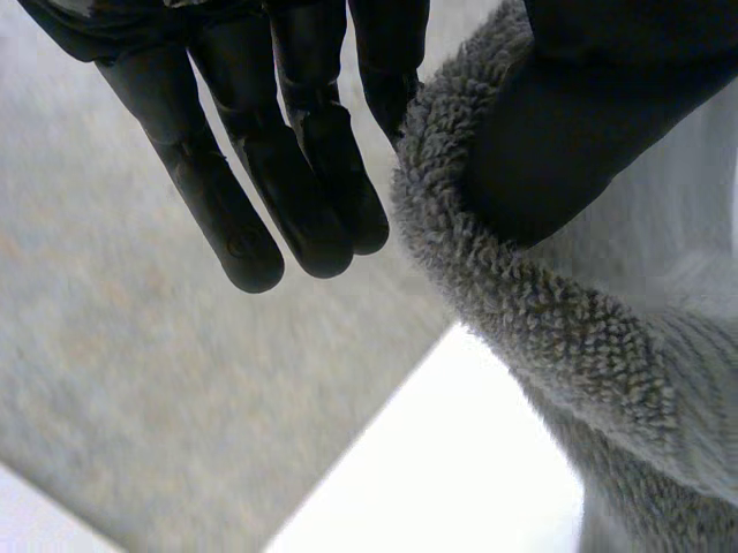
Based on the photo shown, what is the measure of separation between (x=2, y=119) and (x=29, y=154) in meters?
0.058

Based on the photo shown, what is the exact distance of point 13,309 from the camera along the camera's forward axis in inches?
24.93

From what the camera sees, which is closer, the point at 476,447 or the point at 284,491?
the point at 476,447

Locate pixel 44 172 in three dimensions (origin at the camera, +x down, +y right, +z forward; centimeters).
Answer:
(-15.6, -46.9, 64.6)

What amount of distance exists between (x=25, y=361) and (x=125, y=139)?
350 millimetres

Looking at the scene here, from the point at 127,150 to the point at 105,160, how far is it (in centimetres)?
3.4

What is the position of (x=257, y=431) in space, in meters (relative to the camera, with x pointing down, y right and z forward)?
(0.241, -0.179, 0.719)

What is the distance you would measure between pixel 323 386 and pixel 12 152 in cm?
57.0

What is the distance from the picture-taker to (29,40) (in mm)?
644

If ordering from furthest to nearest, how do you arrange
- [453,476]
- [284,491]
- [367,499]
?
1. [284,491]
2. [367,499]
3. [453,476]

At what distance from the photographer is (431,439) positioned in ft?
1.894

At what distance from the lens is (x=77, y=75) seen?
0.659 m

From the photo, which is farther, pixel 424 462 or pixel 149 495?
pixel 149 495

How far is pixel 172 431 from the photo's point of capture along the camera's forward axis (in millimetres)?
686

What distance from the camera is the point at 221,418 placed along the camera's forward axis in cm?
70.5

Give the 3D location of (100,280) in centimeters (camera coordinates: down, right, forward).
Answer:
(0.0, -39.7, 66.3)

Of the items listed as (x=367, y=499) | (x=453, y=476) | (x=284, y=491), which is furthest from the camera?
(x=284, y=491)

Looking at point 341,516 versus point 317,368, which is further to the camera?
point 317,368

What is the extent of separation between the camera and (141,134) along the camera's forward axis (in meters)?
0.679

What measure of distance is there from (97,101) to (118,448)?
1.694ft

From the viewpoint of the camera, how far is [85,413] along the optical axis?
65.5 cm

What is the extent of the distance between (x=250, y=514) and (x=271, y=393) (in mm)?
194

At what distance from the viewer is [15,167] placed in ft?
2.089
